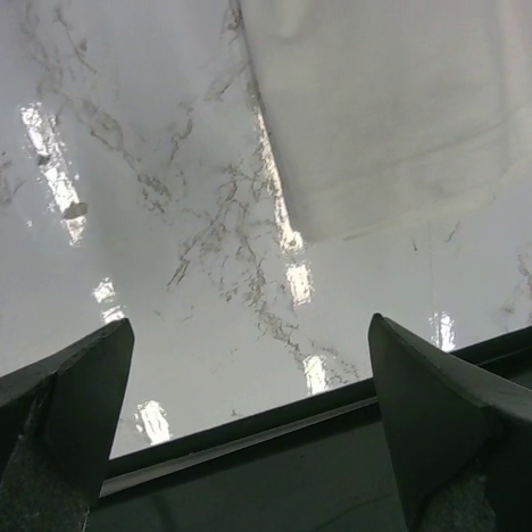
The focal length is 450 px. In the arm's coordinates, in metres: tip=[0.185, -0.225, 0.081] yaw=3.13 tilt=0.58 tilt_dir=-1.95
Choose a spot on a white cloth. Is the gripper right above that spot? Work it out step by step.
White cloth: at (407, 107)
Spot straight below the gripper: (214, 263)
Gap right in the picture ~ 0.092 m
Gap up in the picture ~ 0.072 m
Picture right, in the arm's axes = (cos(yaw), sin(yaw)) = (cos(3.13), sin(3.13)) = (-1.000, 0.012)
Picture up, in the arm's axes = (-sin(yaw), cos(yaw)) = (-0.012, -1.000)
Move = gap right * picture right + gap up * picture up = 0.092 * (-1.000, 0.012) + 0.072 * (-0.012, -1.000) = (-0.093, -0.071) m
New position = tip + move = (0.185, -0.225) + (-0.093, -0.071) = (0.092, -0.296) m
Distance to move = sqrt((-0.093)**2 + (-0.071)**2) = 0.117 m
Lined up (within 0.02 m)? 0.117 >= 0.02, so no
